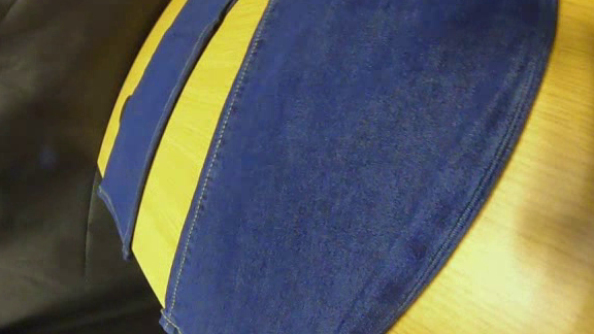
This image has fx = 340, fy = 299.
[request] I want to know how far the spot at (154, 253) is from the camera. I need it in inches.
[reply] It's roughly 11.0 inches from the lens.
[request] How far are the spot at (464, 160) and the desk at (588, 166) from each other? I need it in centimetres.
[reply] 4.3 centimetres or so.
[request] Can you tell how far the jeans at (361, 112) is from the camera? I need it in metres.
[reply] The camera is 0.138 metres from the jeans at (361, 112).
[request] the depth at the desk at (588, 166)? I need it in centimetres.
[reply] Around 7.2 centimetres.
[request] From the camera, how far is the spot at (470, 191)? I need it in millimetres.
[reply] 97 millimetres from the camera.
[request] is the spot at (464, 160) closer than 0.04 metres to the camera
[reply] No.
